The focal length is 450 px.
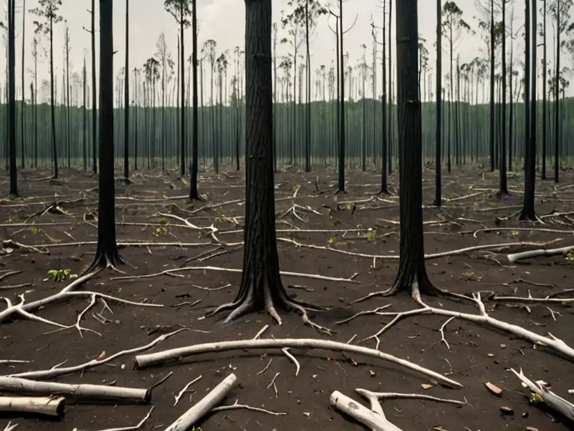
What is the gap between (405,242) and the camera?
4.69 meters

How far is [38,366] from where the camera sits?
3.41 m

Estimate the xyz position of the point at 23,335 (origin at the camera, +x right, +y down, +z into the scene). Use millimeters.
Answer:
(-2323, 1061, 3928)

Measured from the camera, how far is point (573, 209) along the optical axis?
31.1 feet

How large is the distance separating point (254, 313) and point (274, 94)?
81.3ft

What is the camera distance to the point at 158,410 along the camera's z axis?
2.74 m

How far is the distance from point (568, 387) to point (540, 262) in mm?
3431

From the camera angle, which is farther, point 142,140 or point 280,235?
point 142,140

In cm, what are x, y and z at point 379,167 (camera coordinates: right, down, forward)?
(584, -305, 2846)

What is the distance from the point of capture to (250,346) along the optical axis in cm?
339

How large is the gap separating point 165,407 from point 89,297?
2.40m

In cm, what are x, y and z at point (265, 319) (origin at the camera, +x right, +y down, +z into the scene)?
(-19, 92, 397)

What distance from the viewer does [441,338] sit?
374 cm

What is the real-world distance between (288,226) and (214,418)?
6.08 meters

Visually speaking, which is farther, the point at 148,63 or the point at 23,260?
the point at 148,63

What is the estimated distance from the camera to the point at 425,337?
3783 mm

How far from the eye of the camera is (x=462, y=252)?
21.2ft

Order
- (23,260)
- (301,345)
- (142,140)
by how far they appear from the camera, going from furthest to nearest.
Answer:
(142,140) > (23,260) > (301,345)

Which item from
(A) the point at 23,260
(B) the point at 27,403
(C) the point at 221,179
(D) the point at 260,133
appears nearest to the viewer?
(B) the point at 27,403

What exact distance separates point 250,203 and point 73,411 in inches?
86.2

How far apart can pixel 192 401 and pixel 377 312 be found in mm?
2044

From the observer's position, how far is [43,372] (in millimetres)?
3175

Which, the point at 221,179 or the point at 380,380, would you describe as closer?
the point at 380,380
